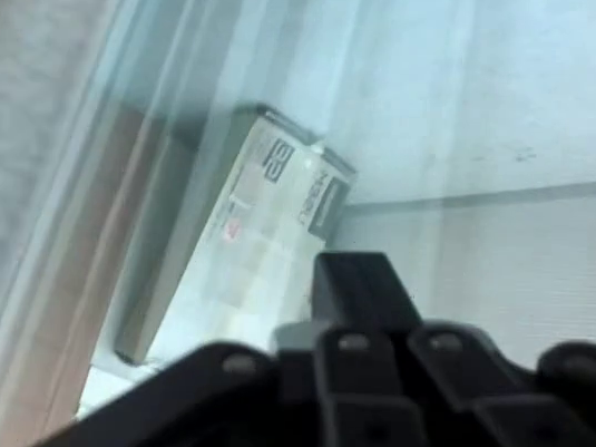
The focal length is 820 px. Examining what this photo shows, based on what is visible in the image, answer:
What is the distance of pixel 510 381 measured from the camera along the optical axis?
0.405 ft

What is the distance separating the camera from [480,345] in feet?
0.434

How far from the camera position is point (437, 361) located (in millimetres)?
125

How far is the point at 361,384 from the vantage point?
0.387 feet

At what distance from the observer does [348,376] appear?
0.120m

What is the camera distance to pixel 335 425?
0.327 ft

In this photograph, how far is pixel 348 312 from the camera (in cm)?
14.1

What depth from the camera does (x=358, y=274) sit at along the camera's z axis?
0.156 metres
